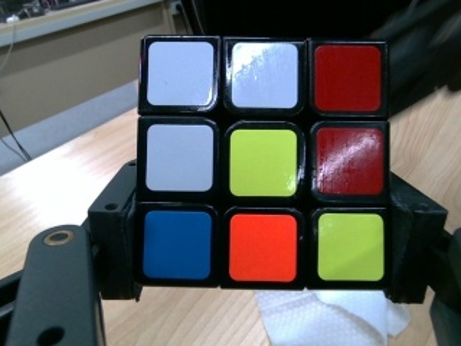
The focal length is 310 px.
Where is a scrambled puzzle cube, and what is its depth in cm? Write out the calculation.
Pixel: (262, 212)
Endpoints: (137, 161), (387, 165)
Apparent span = √((387 − 137)² + (165 − 161)²) = 250 px
Real span ≈ 6.2 cm
Depth = focal length × real span / apparent span = 310 × 6.2 / 250 = 7.7 cm
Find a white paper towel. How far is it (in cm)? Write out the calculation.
Pixel: (310, 317)
Endpoints: (261, 317), (409, 317)
Apparent span = 409 − 261 = 148 px
Real span ≈ 9.1 cm
Depth = focal length × real span / apparent span = 310 × 9.1 / 148 = 19.1 cm
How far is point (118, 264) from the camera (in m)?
0.076
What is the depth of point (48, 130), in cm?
202.0
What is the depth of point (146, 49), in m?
0.077
